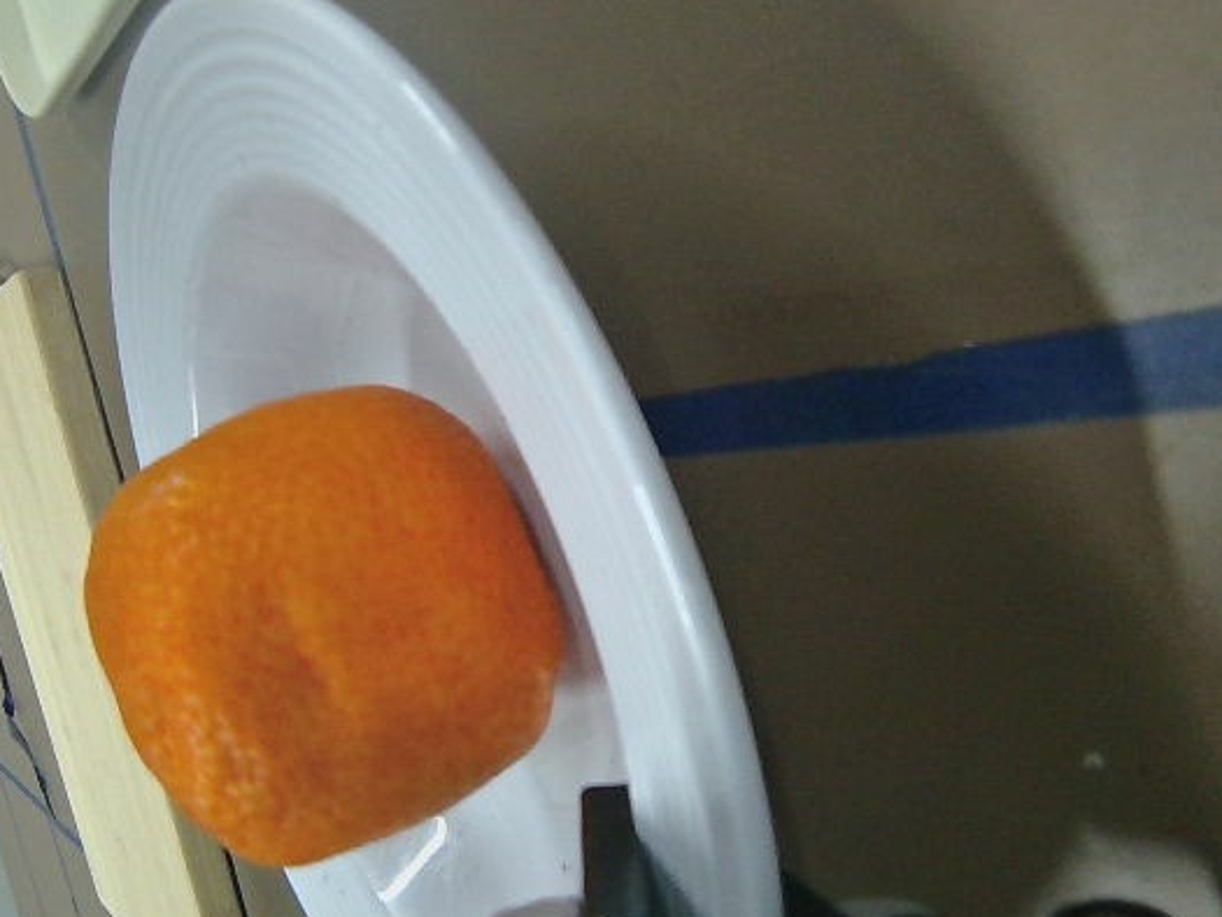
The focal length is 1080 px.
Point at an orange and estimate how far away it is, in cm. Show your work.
Pixel: (327, 615)
Endpoints: (121, 709), (526, 531)
Apparent span = √((526 - 121)² + (709 - 531)²) = 442 px
Physical span ≈ 6.3 cm
Depth = focal length · physical span / apparent span = 1080 · 6.3 / 442 = 15.4 cm
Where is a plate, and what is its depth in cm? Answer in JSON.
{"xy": [322, 233], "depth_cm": 18.8}
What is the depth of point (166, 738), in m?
0.15
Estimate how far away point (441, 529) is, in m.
0.15
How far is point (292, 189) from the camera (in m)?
0.17
